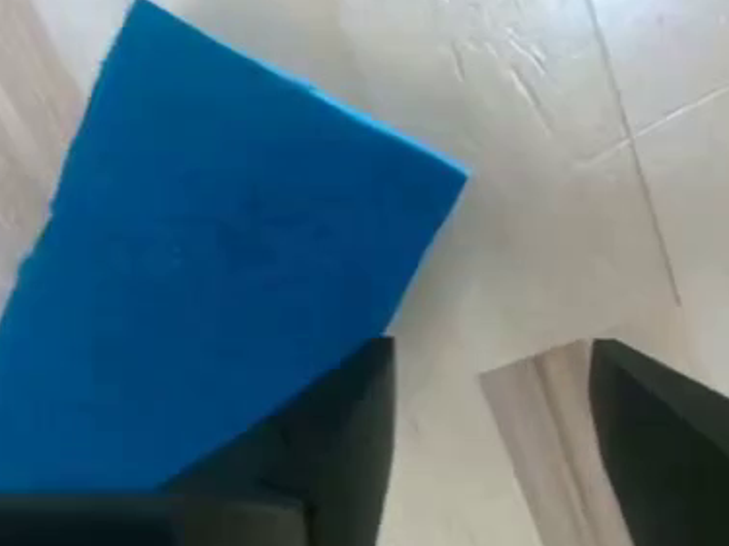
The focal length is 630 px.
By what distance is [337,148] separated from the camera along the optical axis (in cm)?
10.8

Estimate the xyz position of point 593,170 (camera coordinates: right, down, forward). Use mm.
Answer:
(43, -19, 114)

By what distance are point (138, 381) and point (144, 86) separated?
0.172ft

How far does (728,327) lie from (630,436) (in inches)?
1.95

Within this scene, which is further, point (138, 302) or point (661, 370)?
point (138, 302)

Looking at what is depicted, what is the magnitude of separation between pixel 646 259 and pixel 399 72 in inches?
2.33

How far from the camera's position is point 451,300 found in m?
0.12

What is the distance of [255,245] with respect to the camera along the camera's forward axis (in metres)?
0.11

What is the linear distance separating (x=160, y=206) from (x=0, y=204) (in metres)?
0.04

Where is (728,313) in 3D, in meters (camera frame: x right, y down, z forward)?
(0.072, 0.008, 0.118)

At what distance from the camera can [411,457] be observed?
0.14 metres

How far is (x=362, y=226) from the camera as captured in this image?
111 millimetres

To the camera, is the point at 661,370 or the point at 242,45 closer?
the point at 661,370

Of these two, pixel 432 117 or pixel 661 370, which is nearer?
pixel 661 370

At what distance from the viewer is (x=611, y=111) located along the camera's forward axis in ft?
0.36

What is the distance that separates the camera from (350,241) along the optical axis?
4.42 inches

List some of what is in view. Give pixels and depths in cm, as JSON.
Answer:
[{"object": "sponge", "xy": [210, 292], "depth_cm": 11.4}]

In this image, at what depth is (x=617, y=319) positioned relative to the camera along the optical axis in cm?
12.1
